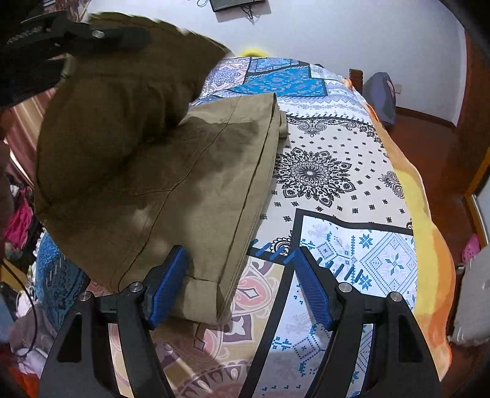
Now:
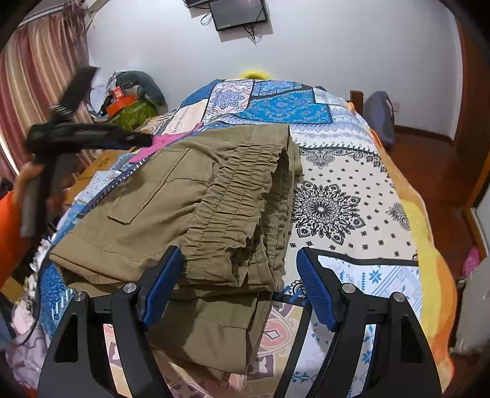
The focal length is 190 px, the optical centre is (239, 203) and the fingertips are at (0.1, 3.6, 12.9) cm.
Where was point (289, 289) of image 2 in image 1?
[270, 246]
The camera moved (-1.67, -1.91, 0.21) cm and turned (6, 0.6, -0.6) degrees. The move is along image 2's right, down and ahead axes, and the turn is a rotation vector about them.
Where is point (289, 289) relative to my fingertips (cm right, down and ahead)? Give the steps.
In image 1: (270, 246)
Lens distortion: too large to triangulate
Estimated depth ≈ 12.9 cm
Right of the camera ≈ 3.8 cm
Down from the camera ≈ 6.5 cm
Offset = (right, down, depth) - fingertips = (3.8, 6.5, 12.9) - (0.1, 3.6, 12.9) = (3.7, 2.9, 0.0) cm
Between the fingers? no
